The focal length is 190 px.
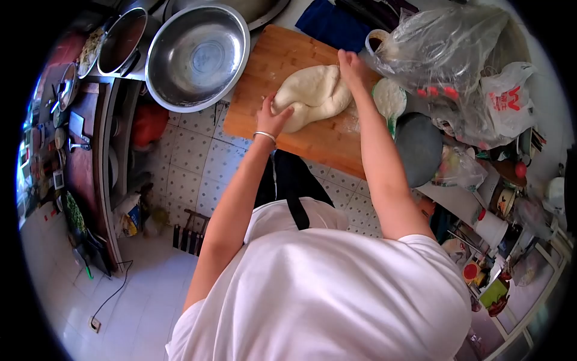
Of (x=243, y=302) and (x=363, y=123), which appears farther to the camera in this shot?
(x=363, y=123)

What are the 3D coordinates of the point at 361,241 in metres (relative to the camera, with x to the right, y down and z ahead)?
(0.089, 0.072, 0.244)

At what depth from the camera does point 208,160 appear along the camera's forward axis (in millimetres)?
1214

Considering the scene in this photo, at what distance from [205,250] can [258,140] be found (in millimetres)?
229

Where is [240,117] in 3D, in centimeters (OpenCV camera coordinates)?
(-15.8, -19.7, 45.6)

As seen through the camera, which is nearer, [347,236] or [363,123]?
[347,236]

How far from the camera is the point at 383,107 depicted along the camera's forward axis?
452 mm

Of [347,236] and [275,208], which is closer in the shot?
[347,236]

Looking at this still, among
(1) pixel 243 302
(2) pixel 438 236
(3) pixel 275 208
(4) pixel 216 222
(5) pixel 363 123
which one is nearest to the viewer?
(1) pixel 243 302

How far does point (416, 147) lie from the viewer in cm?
52.8

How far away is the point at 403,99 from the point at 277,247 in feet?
1.778

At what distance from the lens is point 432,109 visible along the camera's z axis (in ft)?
1.550

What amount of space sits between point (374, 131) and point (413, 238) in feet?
0.731

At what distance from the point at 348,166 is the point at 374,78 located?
30.2cm

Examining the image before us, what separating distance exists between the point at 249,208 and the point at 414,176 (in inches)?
21.94

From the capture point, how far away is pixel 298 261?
22.1 centimetres

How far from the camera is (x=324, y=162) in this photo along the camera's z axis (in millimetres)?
549

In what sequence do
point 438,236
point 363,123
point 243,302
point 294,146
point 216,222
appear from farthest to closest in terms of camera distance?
point 438,236
point 294,146
point 363,123
point 216,222
point 243,302

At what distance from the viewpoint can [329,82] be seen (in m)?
0.413

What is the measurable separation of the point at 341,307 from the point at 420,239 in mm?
139

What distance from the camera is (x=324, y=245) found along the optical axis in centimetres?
24.5

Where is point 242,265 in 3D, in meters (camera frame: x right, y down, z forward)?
(-0.081, 0.108, 0.241)

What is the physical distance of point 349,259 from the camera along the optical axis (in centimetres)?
21.3
